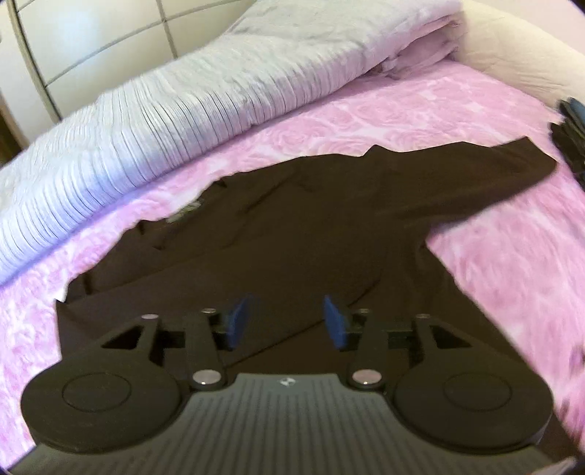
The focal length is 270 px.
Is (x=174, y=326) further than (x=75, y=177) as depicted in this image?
No

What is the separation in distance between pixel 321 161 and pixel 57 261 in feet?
1.40

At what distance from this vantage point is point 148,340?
76mm

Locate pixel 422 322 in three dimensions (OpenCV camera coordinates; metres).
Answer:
(0.049, 0.030, 0.090)

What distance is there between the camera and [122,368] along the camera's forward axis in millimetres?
57

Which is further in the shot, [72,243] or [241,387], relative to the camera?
[72,243]

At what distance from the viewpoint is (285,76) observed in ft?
1.29

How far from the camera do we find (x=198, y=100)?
1.173 feet

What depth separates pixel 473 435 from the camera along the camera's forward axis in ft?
0.12

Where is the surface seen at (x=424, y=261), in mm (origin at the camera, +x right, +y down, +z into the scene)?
(117, 17, 220)

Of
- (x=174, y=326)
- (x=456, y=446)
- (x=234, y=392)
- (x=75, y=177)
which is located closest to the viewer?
(x=456, y=446)

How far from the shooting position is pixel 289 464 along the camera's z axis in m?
0.04

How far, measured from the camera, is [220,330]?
3.71 inches

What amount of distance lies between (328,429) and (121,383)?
5.0cm

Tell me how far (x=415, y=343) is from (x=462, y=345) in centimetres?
1.8

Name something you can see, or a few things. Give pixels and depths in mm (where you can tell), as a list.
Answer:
- shirt [311,227]
- rolled duvet [165,121]: 344 mm

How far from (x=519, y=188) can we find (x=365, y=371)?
33.5cm

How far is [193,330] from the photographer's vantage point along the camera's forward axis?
0.09m
